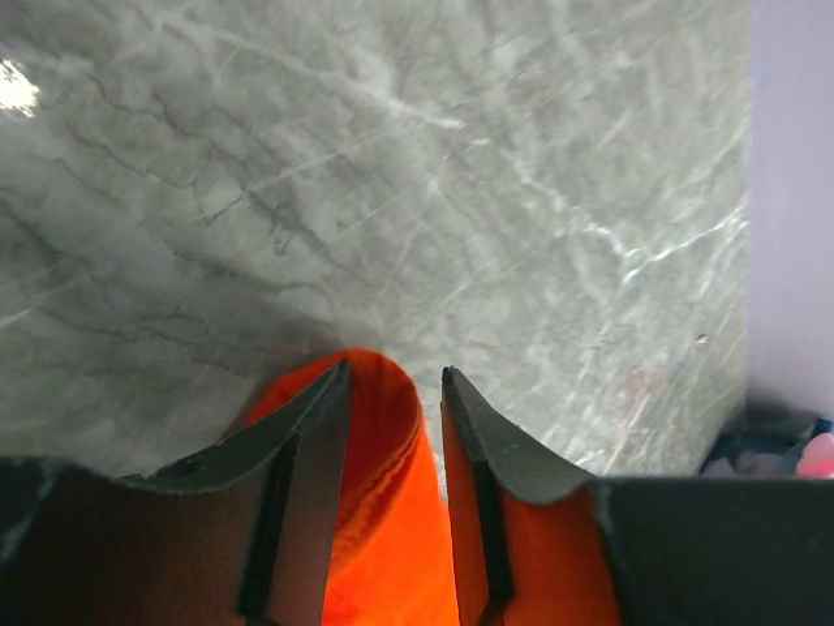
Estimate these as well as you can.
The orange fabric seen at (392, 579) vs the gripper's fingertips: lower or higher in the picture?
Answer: The orange fabric seen at (392, 579) is lower in the picture.
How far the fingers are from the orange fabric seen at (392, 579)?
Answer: I estimate 8.2cm.
